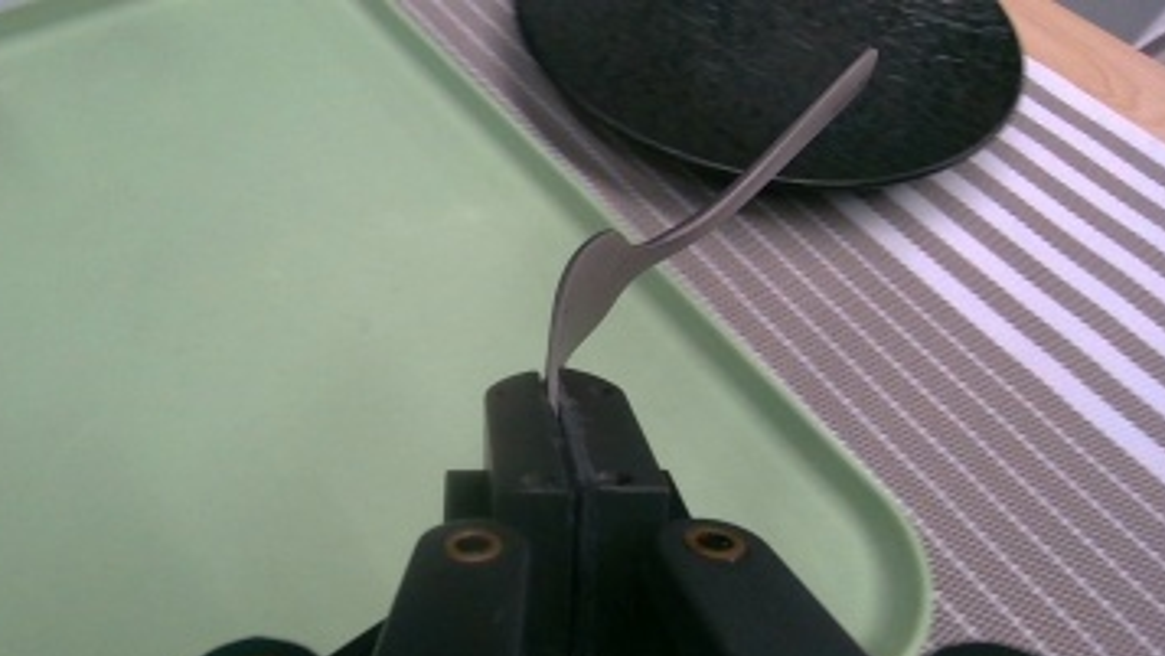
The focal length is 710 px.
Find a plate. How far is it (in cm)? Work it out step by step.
Location: (775, 63)
Edge pixels: (562, 94), (1019, 94)
Size in the image = 1019 - 562 = 457 px
Physical size ≈ 17.3 cm
Distance from the camera = focal length · physical size / size in the image = 710 · 17.3 / 457 = 26.9 cm
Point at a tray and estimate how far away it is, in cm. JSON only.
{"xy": [122, 328], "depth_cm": 22.5}
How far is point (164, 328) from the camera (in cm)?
22.5
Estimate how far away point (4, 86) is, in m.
0.278
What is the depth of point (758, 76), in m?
0.292
